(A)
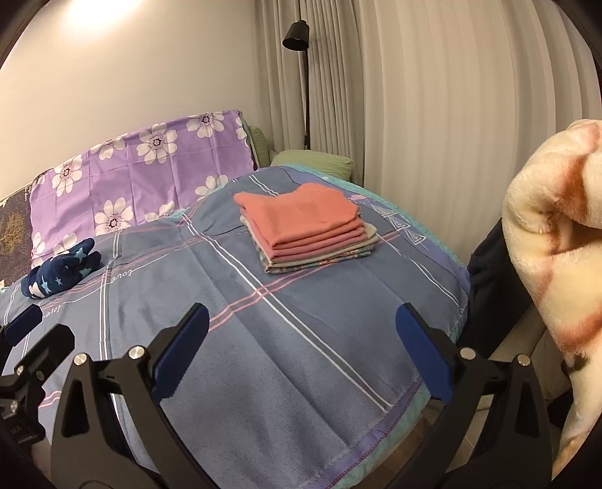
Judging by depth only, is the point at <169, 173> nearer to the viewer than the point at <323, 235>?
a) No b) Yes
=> a
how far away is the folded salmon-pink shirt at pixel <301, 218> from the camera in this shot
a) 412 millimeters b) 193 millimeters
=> a
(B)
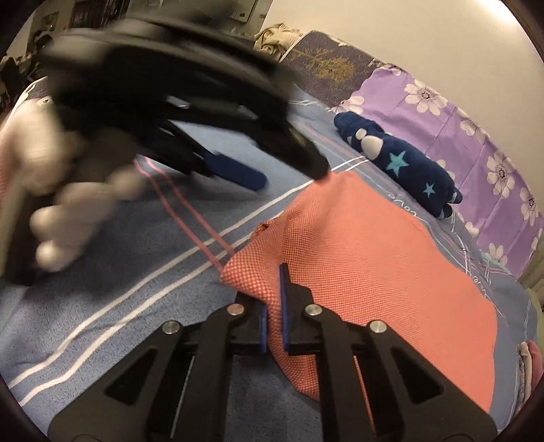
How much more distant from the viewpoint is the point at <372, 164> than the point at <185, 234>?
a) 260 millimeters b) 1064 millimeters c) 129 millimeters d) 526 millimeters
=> a
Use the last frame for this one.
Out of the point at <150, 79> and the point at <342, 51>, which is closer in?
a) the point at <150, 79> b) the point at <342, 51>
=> a
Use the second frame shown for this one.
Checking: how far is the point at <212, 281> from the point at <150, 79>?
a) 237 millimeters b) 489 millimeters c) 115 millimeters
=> c
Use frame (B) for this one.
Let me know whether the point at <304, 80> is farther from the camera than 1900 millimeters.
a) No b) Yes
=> a
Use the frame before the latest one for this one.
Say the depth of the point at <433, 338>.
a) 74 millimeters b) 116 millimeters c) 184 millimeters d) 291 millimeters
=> a
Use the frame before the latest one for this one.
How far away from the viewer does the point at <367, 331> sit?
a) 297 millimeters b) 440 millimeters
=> a
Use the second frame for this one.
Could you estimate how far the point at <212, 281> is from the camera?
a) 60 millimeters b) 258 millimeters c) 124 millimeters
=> c
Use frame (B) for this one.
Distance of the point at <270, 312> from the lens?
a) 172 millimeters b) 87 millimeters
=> b
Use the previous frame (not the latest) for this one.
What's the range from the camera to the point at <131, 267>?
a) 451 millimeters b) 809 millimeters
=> a
